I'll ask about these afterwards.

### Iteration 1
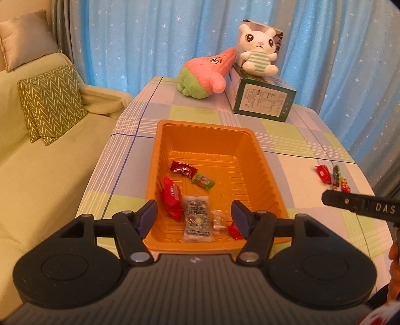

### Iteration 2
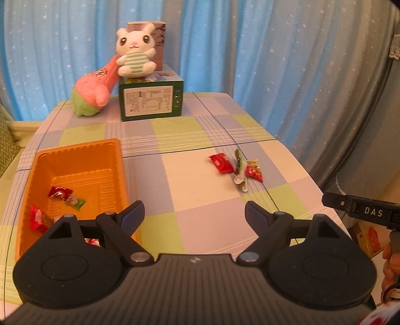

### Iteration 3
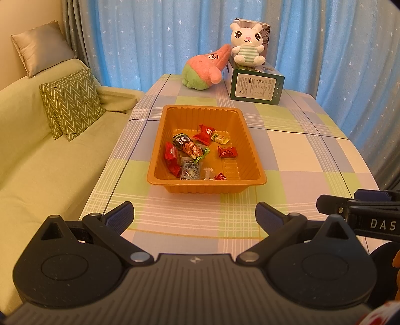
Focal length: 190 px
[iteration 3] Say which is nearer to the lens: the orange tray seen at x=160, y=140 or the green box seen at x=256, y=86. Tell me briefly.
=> The closer one is the orange tray.
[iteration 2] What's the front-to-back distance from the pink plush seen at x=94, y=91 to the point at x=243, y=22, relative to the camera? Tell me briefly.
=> By about 15.4 centimeters.
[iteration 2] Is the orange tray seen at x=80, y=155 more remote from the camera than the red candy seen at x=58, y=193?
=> Yes
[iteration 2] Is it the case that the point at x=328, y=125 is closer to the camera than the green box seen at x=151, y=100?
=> No
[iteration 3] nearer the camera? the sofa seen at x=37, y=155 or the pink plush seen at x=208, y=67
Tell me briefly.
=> The pink plush, it seems.
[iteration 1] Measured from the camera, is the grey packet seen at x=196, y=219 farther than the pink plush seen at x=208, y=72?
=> No
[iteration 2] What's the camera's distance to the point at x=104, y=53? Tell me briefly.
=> Somewhere near 75.2 centimeters.
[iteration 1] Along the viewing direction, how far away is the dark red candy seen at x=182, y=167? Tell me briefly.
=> 36.4 centimeters, roughly.
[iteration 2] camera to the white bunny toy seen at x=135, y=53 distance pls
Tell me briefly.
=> It's 47.7 centimeters away.
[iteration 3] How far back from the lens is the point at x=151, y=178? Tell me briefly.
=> 31.5 centimeters.
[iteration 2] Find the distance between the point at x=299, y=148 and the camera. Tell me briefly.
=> It's about 115.5 centimeters away.
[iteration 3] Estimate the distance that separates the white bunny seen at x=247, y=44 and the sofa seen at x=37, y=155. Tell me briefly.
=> The distance is about 128.7 centimeters.
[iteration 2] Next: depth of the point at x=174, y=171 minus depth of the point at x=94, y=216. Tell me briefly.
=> It's 12.2 centimeters deeper.
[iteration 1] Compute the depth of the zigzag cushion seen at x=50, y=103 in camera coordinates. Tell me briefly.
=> It's 76.5 centimeters away.
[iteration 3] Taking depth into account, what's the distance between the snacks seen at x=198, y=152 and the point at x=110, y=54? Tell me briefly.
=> Approximately 122.1 centimeters.
